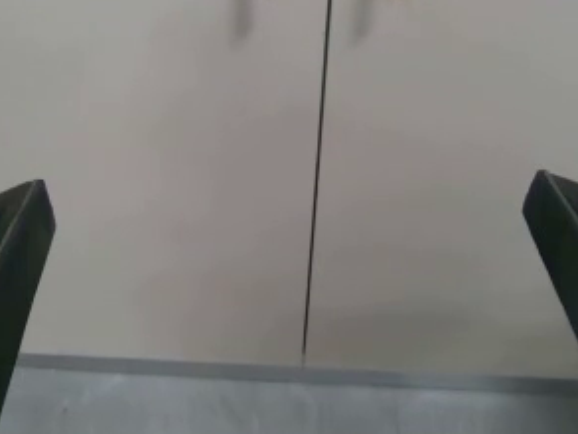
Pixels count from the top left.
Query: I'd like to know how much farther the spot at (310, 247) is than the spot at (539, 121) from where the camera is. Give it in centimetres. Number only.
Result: 9.1
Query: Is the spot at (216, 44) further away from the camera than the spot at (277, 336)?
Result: nope
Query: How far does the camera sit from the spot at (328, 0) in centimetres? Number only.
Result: 42.6
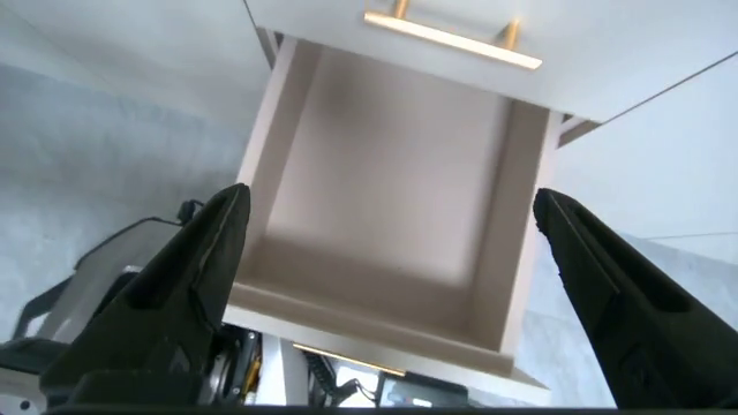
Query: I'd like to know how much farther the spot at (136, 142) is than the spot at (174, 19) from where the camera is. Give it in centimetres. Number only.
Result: 53.1
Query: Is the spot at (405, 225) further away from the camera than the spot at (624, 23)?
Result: yep
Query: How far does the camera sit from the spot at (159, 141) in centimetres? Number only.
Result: 91.9
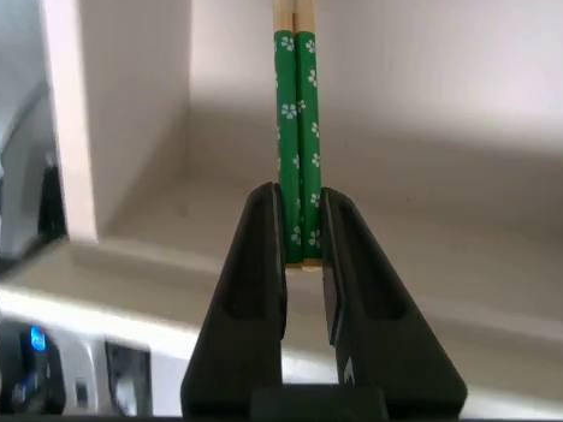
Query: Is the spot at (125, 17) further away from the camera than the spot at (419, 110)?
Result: nope
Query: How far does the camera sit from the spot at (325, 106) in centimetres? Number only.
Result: 29.8
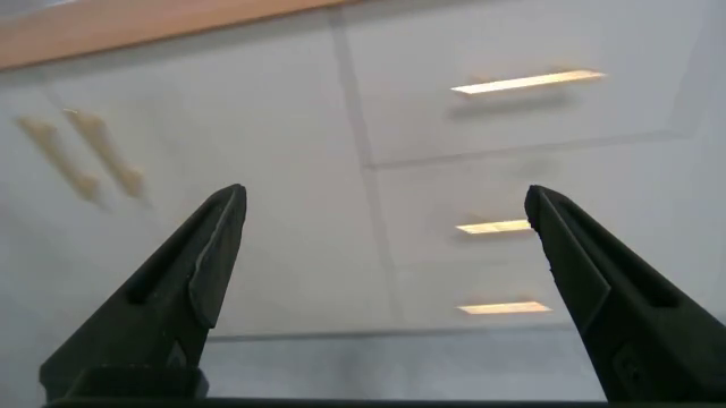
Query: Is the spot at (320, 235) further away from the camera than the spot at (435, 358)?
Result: nope
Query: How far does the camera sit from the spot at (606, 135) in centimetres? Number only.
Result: 45.2
